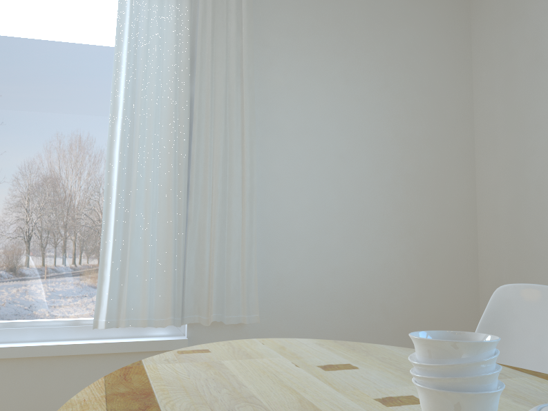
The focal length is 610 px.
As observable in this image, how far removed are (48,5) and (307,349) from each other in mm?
2297

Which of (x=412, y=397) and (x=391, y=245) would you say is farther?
(x=391, y=245)

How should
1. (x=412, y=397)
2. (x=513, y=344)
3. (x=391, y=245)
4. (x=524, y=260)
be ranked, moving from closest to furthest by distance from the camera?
(x=412, y=397) < (x=513, y=344) < (x=524, y=260) < (x=391, y=245)

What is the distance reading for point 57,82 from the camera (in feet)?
10.1

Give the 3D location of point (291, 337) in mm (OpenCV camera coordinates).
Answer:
(96, 687, 3279)

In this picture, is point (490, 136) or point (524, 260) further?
point (490, 136)

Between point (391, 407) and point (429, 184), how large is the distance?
2.50 m

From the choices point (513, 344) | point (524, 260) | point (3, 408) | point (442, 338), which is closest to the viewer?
point (442, 338)

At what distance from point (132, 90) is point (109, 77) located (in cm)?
19

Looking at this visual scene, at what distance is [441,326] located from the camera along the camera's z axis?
11.6 ft

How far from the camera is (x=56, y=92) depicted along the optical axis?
3.09 meters

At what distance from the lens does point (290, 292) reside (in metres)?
3.29

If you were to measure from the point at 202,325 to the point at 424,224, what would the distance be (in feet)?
4.50

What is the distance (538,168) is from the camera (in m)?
3.11

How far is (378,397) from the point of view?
4.17ft

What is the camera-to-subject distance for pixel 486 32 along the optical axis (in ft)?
11.6

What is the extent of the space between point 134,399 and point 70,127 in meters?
2.13

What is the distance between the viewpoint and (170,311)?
295 centimetres

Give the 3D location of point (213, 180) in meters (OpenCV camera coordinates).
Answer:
(-0.30, -0.13, 3.12)

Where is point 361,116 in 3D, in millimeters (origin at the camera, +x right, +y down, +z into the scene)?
(497, -508, 3447)

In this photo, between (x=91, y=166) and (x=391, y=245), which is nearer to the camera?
(x=91, y=166)

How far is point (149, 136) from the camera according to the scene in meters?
3.02

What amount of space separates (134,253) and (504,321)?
171 cm
